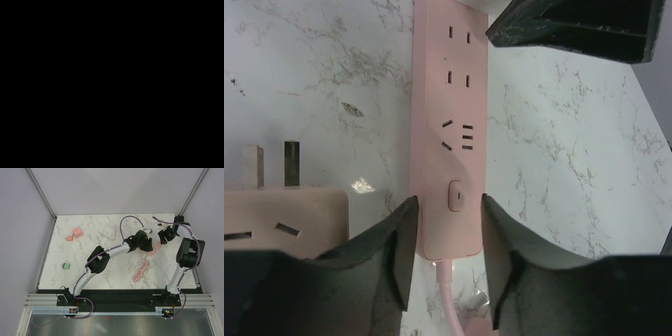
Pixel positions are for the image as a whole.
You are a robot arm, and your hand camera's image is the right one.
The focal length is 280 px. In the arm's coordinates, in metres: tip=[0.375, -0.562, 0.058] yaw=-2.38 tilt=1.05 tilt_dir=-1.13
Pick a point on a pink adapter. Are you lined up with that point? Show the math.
Pink adapter: at (283, 218)
Where the gripper would land if lowered straight down: (440, 202)
Gap right in the picture ≈ -0.076 m
Gap up in the picture ≈ -0.003 m
Picture right, in the arm's axes = (cos(yaw), sin(yaw)) = (cos(-2.38), sin(-2.38)) = (-0.724, -0.690)
Picture up, in the arm's axes = (-sin(yaw), cos(yaw)) = (0.690, -0.724)
Move = gap right × picture right + gap up × picture up = -0.076 × (-0.724, -0.690) + (-0.003) × (0.690, -0.724) = (0.053, 0.055) m
Goal = tip + move = (0.375, -0.562) + (0.053, 0.055) = (0.428, -0.507) m
Distance to move = √(0.053² + 0.055²) = 0.076 m
Lined up (within 0.02 m)? 0.076 ≥ 0.02, so no
